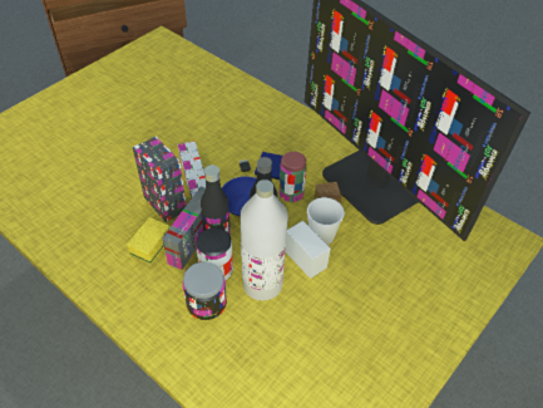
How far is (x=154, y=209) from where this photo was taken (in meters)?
1.315

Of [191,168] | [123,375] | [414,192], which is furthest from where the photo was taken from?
[123,375]

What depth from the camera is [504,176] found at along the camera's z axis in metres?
2.322

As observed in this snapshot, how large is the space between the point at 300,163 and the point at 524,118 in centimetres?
49.3

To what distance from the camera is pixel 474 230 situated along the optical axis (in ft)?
4.286

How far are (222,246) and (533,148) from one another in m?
1.848

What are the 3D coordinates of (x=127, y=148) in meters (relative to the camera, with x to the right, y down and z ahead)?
(-0.385, -0.147, 1.459)

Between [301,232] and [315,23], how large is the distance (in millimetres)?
495

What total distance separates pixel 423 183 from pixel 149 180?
60.9cm

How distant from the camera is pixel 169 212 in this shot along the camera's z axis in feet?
4.214

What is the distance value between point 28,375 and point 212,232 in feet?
3.193

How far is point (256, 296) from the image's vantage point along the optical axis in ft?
3.795

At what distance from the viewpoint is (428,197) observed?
4.010ft

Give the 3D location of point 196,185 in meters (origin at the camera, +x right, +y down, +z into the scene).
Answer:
(-0.183, -0.046, 1.328)

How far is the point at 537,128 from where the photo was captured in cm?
252.7

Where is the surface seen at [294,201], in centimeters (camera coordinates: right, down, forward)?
(5.5, -0.6, 134.1)

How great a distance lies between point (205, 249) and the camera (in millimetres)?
1113

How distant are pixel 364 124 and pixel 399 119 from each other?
0.125 m

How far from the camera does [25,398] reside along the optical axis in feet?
5.384

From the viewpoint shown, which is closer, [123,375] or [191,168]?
[191,168]

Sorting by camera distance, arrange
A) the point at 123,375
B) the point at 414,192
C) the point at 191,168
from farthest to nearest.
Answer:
the point at 123,375 → the point at 191,168 → the point at 414,192

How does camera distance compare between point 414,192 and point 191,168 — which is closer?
point 414,192
